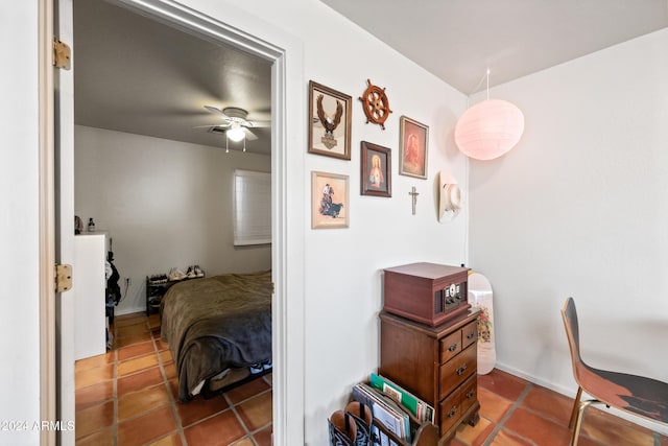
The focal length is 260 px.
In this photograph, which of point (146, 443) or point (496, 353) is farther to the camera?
point (496, 353)

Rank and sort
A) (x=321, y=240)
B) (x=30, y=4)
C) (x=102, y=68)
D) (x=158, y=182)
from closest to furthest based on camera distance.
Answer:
1. (x=30, y=4)
2. (x=321, y=240)
3. (x=102, y=68)
4. (x=158, y=182)

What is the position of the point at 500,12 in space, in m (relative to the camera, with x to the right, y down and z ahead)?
(0.91, -1.15, 1.39)

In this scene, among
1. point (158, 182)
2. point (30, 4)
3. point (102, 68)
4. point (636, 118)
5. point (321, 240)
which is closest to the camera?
point (30, 4)

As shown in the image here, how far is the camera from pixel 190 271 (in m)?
3.93

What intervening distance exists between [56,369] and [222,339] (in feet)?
3.69

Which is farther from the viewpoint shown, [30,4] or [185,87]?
[185,87]

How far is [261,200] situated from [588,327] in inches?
173

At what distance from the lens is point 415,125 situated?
186 cm

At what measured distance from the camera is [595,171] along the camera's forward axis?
69.8 inches

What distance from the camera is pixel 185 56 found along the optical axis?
1.82 meters

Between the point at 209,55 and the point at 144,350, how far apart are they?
2759mm

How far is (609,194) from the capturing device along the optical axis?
172 cm

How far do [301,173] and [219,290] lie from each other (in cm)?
198

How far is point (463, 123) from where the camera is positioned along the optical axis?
6.06ft

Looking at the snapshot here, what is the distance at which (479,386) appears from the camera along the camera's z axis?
2012mm

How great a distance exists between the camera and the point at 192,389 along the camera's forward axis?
1.80 metres

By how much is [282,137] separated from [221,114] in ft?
5.65

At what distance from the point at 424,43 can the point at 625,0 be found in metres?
0.99

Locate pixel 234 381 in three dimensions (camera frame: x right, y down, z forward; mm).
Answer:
(-796, 1267, 2045)

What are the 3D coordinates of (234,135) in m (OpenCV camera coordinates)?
(-1.06, -0.94, 2.73)

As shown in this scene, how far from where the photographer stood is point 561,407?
1.76 m

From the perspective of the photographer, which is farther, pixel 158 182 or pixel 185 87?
pixel 158 182
